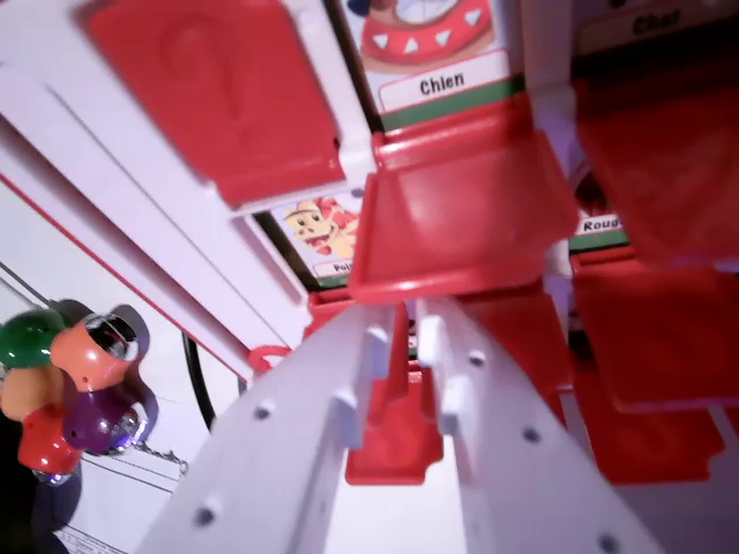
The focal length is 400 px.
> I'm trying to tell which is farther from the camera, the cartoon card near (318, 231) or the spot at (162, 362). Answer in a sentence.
Checking the cartoon card near (318, 231) against the spot at (162, 362), the farther from the camera turns out to be the spot at (162, 362).
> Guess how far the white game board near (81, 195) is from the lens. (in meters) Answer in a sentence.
The depth of the white game board near (81, 195) is 0.083 m.
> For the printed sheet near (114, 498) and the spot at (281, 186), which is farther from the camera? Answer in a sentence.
When the printed sheet near (114, 498) and the spot at (281, 186) are compared by camera distance, the farther is the printed sheet near (114, 498).
